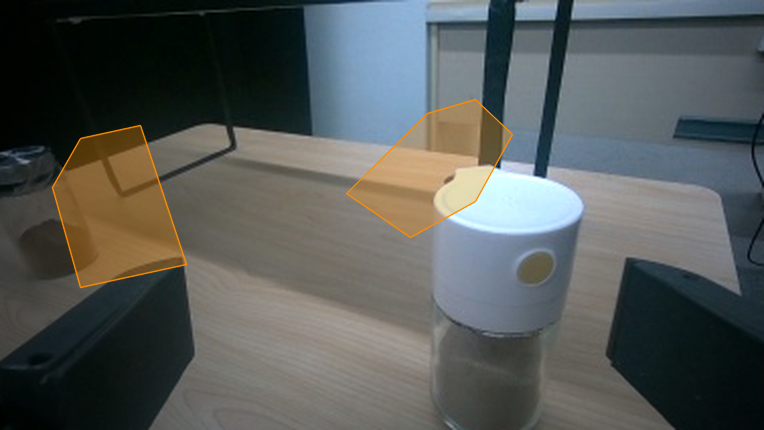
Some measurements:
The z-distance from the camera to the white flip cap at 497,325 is 0.223 m.
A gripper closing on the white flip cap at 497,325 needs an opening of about 0.067 m.
